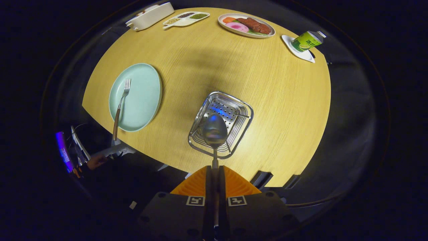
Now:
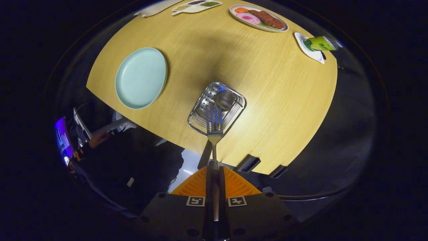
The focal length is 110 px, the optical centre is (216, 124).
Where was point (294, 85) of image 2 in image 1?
[293, 90]
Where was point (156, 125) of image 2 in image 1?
[154, 148]
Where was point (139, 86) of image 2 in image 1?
[133, 106]
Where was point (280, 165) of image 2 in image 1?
[293, 175]
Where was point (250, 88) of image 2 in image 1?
[251, 100]
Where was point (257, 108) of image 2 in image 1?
[262, 120]
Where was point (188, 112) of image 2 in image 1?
[187, 133]
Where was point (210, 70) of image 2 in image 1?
[207, 85]
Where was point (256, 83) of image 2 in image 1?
[256, 93]
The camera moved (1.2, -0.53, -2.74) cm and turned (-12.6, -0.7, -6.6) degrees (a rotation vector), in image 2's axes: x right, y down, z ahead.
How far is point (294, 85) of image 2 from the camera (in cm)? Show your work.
Same point in image 1: (293, 90)
Lens distortion: too large to triangulate
Estimated depth ≈ 24.2 cm
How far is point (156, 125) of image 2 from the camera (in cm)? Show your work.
Same point in image 1: (154, 148)
Lens distortion: too large to triangulate
Estimated depth ≈ 31.3 cm
